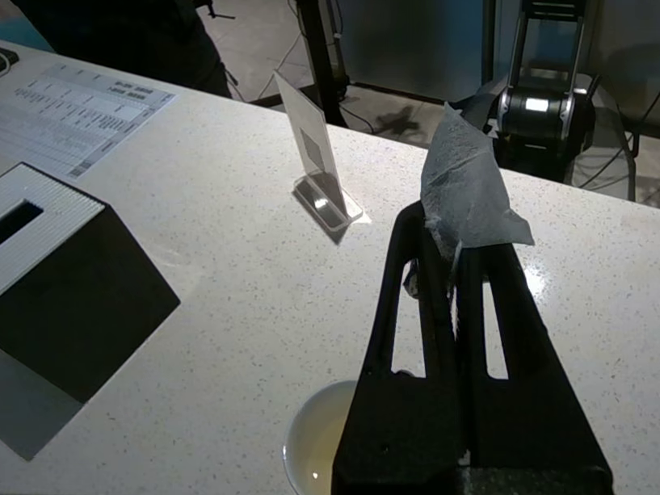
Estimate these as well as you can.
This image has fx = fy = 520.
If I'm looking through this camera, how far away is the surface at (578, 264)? 514 mm
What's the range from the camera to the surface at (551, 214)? 562 mm
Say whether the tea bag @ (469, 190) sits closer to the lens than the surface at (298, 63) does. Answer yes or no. Yes
